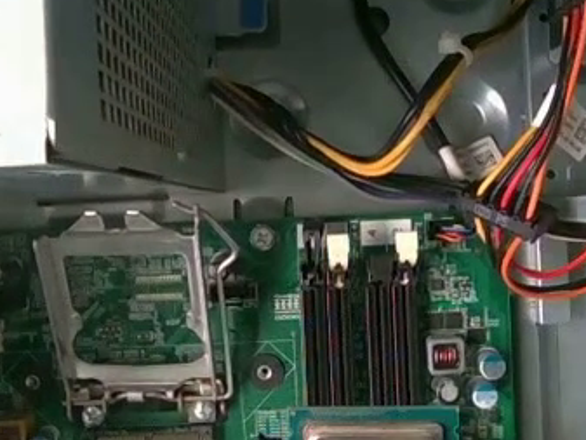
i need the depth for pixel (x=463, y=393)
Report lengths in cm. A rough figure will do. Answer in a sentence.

Pixel (x=463, y=393) sits 22 cm from the camera.

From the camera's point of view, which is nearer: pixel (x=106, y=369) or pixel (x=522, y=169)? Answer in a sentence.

Between pixel (x=106, y=369) and pixel (x=522, y=169), the one more in the foreground is pixel (x=522, y=169).

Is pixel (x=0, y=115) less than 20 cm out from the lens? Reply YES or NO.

YES

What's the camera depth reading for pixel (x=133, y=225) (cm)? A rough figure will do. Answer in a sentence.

In this image, the depth of pixel (x=133, y=225) is roughly 19 cm.

